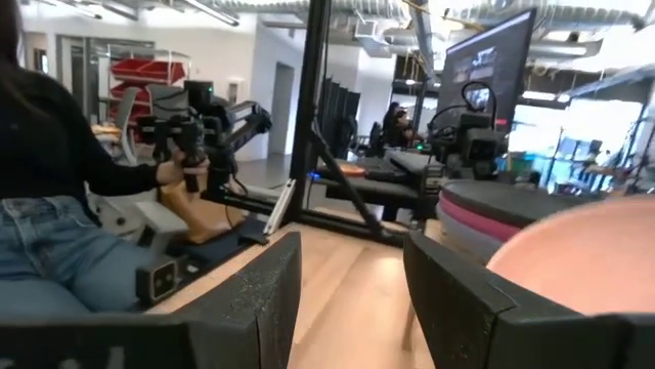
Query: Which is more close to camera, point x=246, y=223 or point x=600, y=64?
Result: Point x=246, y=223 is nearer the lens.
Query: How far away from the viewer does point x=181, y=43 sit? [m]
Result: Close to 4.86 m.
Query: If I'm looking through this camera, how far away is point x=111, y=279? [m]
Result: Close to 0.62 m.
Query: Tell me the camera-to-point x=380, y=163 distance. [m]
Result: Its depth is about 1.42 m.
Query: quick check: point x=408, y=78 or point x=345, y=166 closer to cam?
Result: Point x=345, y=166 is the nearer one.
